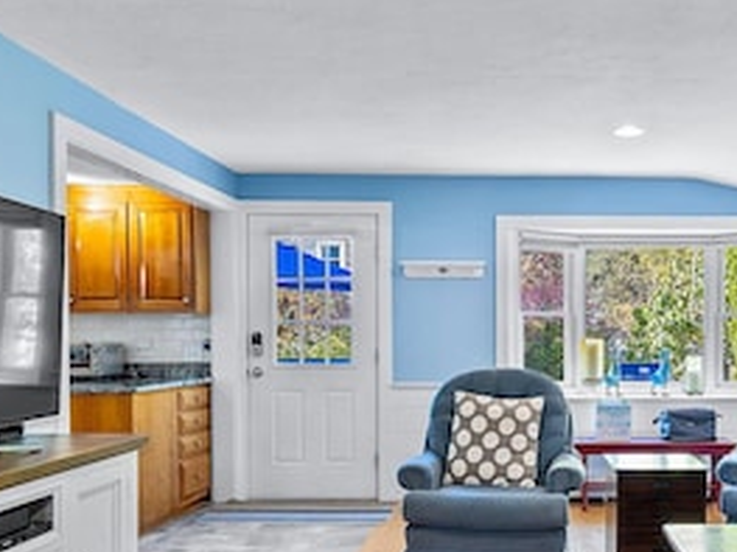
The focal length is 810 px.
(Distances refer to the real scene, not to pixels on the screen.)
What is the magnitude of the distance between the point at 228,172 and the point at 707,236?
328 cm

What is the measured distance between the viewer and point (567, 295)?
558cm

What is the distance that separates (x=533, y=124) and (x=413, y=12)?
1.53 m

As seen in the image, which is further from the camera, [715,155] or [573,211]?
[573,211]

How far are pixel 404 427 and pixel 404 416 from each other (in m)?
0.08

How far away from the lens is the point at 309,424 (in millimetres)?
5639

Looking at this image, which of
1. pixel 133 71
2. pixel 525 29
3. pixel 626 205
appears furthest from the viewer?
pixel 626 205

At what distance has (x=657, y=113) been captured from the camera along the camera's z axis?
151 inches

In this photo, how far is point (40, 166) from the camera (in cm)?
349

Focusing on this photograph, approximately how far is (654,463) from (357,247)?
2.77m

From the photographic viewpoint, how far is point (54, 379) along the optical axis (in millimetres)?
3118

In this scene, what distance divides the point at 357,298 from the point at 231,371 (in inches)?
37.5

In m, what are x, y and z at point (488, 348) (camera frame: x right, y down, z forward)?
(0.84, 0.50, 5.47)

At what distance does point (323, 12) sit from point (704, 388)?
382 cm

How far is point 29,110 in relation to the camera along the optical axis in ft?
11.3

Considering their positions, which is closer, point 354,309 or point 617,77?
point 617,77

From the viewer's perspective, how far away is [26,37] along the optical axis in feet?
10.8

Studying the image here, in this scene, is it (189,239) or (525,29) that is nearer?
(525,29)

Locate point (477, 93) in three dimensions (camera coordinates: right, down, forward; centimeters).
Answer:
(52, -83, 374)

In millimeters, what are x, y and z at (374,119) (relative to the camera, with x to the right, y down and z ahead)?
(60, -794, 4262)

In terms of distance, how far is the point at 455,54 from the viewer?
10.7ft

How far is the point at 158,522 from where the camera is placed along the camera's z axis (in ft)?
16.7

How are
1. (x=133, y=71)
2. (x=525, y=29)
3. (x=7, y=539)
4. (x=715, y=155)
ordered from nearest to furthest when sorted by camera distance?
(x=7, y=539)
(x=525, y=29)
(x=133, y=71)
(x=715, y=155)
